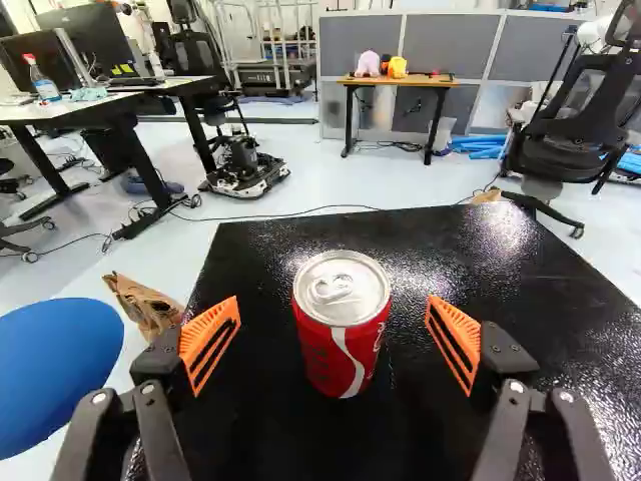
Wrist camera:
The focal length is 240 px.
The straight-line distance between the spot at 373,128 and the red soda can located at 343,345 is 3102 mm.
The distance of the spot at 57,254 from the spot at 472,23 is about 3726 mm.
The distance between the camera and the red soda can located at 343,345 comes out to 134 mm.
